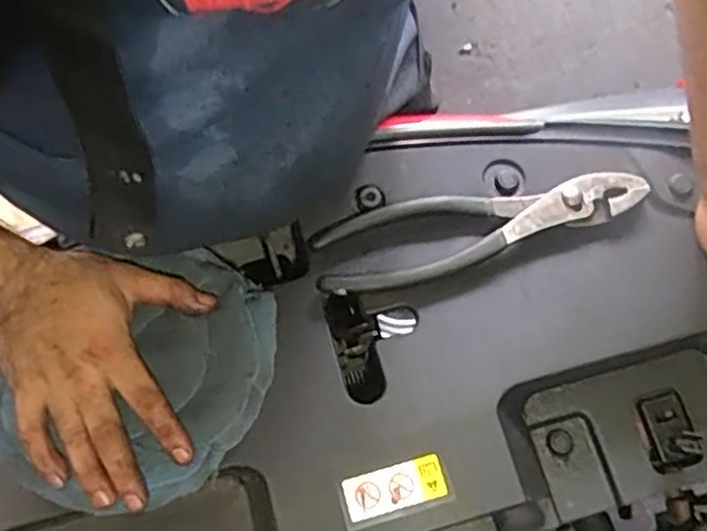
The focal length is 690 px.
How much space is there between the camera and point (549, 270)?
509 mm

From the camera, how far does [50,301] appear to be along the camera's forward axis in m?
0.439

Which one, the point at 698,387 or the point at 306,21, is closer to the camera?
the point at 306,21

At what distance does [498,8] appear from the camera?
1684mm

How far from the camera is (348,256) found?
1.655ft

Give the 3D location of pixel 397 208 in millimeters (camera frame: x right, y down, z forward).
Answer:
(33, -43, 523)

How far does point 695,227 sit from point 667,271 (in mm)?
39

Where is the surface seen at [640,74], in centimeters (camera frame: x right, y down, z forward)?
(68.0, -45.3, 164.3)

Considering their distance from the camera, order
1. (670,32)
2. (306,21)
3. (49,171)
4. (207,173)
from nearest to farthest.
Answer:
(306,21), (207,173), (49,171), (670,32)

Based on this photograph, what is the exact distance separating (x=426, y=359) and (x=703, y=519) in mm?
323

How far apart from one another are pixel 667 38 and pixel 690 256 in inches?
52.97

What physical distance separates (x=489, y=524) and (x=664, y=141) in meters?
0.315

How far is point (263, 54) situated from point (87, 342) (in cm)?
23.0

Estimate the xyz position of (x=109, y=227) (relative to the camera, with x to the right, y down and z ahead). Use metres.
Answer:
(-0.126, -0.020, 0.358)

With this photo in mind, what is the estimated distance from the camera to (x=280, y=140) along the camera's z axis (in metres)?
0.363

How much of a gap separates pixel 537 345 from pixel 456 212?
11.5cm

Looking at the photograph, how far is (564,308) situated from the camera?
501mm

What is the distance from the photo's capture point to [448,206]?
0.529 m

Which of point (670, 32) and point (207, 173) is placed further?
point (670, 32)

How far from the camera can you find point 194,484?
1.448 feet

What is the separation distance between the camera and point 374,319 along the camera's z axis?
0.490m

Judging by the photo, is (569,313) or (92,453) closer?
(92,453)

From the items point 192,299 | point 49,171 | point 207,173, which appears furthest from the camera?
point 192,299
